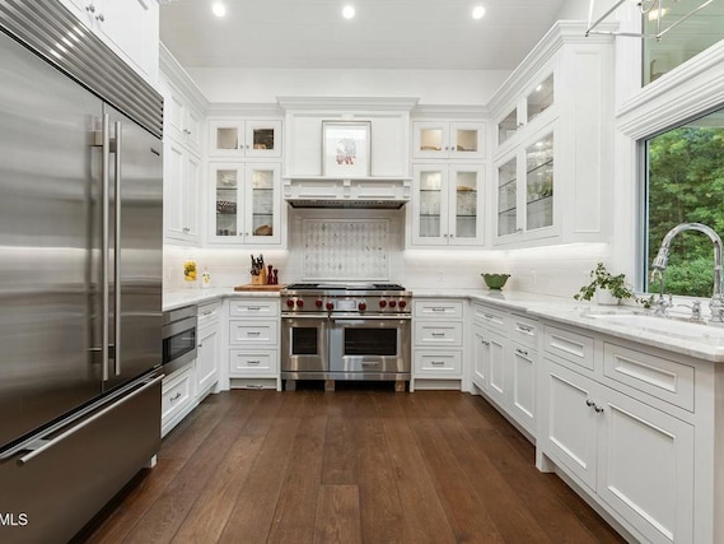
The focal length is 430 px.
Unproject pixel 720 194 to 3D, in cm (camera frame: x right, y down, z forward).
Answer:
(184, -40, 230)

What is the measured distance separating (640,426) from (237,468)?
197 centimetres

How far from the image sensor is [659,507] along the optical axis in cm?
158

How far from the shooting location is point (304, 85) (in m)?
4.55

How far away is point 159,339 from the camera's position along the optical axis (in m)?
2.29

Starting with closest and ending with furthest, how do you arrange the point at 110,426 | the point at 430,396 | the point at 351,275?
the point at 110,426 < the point at 430,396 < the point at 351,275

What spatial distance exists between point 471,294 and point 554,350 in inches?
60.3

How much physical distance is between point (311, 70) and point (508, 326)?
3.29 meters

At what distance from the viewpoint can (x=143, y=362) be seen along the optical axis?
210 centimetres

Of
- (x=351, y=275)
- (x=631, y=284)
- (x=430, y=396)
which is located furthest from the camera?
(x=351, y=275)

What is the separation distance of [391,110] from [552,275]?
83.9 inches

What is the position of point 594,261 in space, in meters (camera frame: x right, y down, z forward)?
(1.69, -0.07, 3.21)

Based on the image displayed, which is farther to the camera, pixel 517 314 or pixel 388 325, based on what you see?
pixel 388 325

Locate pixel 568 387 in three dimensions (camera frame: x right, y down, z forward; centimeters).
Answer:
(104, 59, 224)

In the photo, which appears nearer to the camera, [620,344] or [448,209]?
[620,344]

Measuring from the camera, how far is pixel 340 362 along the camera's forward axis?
3.95 m

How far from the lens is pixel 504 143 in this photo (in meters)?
4.09

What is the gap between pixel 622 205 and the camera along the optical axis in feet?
9.65

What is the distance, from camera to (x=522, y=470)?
246 centimetres

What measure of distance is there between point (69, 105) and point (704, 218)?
3.06 meters

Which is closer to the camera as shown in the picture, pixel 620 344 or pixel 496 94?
pixel 620 344

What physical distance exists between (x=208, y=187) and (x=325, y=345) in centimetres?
197

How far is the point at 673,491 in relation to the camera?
1515 millimetres
